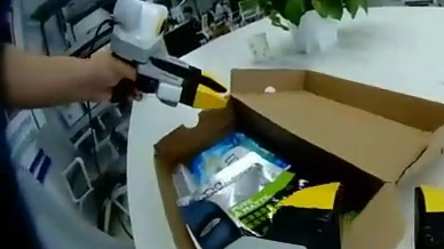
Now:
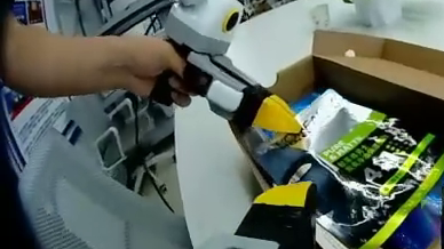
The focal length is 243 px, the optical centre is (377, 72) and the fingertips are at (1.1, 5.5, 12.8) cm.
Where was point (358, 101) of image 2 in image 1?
[271, 145]
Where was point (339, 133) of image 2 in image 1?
[249, 188]
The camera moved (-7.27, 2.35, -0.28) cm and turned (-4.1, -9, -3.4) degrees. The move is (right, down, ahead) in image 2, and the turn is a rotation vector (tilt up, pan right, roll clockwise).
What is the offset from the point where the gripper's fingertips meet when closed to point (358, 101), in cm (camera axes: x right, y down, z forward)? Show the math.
Match in image 1: (271, 145)
Lens distortion: too large to triangulate
Depth ≈ 29.7 cm
Right of the camera = (x - centre x) · depth / focal length = (358 - 377) · 29.7 / 243 = -2.3 cm
Down from the camera = (y - centre y) · depth / focal length = (101 - 72) · 29.7 / 243 = 3.5 cm
From the fingertips = (right, down, depth) - fingertips = (-2.3, 3.5, 29.7) - (1.1, 5.5, 12.8) = (-3.4, -2.0, 16.9) cm
Would closing now pinch that exact spot? no
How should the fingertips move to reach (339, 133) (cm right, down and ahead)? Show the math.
Match in image 1: (249, 188)
Lens distortion: too large to triangulate
Depth ≈ 21.6 cm
Right of the camera = (x - centre x) · depth / focal length = (339 - 377) · 21.6 / 243 = -3.4 cm
Down from the camera = (y - centre y) · depth / focal length = (133 - 72) · 21.6 / 243 = 5.4 cm
From the fingertips = (right, down, depth) - fingertips = (-3.4, 5.4, 21.6) - (1.1, 5.5, 12.8) = (-4.5, -0.1, 8.8) cm
Would closing now pinch that exact spot? no
